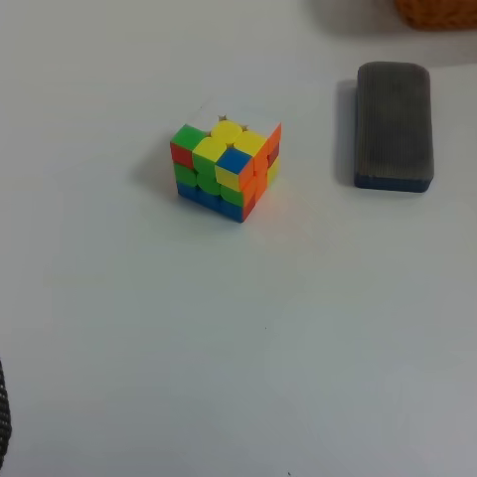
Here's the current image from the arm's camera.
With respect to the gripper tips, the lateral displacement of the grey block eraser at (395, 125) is 10.1cm right.
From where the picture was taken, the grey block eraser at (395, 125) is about 38.5cm away.
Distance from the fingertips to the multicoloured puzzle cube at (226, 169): 21.8cm.
